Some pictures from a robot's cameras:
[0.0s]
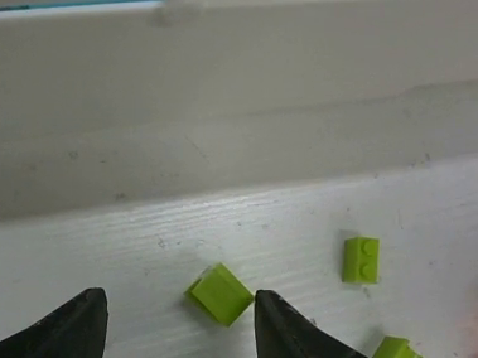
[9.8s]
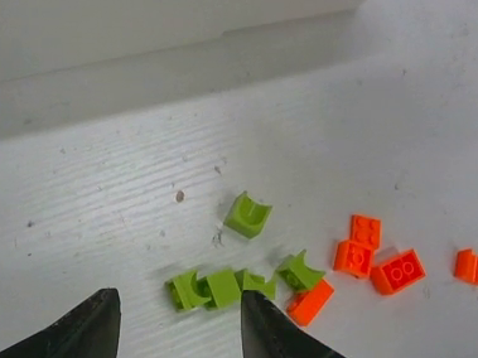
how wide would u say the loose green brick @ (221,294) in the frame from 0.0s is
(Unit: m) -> 0.017m
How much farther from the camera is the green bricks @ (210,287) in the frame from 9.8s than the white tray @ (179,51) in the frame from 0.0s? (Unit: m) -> 0.109m
